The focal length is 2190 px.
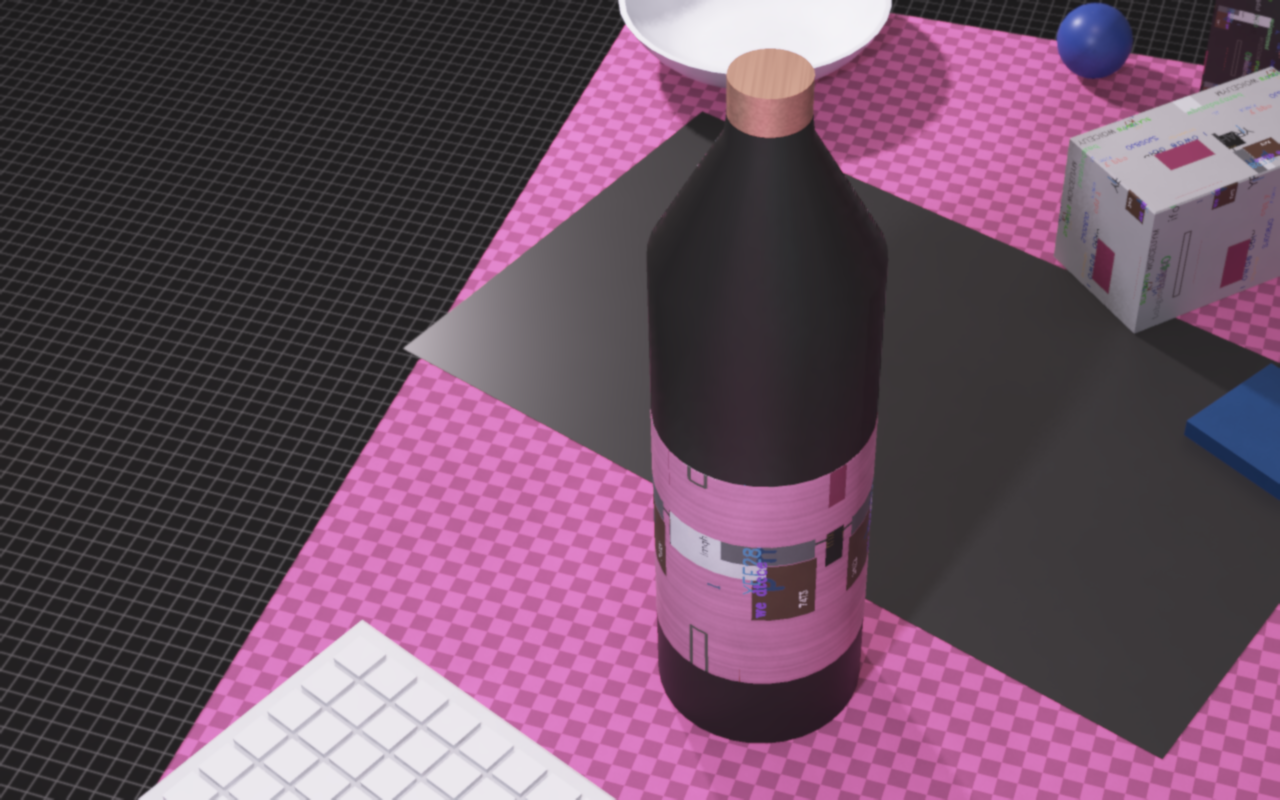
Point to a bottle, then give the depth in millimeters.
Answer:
[764,416], 793 millimeters

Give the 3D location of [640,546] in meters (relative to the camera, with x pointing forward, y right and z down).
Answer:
(1.009, 0.000, 0.068)

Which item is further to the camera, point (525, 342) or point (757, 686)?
point (525, 342)

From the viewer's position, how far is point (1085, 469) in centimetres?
103.7

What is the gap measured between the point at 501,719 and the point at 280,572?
1.352 meters

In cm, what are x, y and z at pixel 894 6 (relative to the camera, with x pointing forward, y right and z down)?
(296.1, 34.4, -53.2)

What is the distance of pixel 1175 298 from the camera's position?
1103 mm

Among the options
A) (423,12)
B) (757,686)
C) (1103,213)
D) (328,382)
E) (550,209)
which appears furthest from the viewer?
(423,12)

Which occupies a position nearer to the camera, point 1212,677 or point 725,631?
point 725,631

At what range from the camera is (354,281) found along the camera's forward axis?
2.569 metres

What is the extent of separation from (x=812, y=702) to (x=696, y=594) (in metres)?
0.080

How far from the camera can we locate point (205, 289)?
100.99 inches

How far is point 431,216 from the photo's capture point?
8.709 feet

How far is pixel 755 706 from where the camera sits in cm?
90.8

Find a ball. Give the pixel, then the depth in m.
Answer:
(1094,41), 1.237 m

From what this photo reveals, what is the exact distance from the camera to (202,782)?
89.6 centimetres

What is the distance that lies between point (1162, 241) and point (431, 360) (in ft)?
1.203

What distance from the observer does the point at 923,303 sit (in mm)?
1127

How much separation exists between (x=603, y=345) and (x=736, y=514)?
293 mm
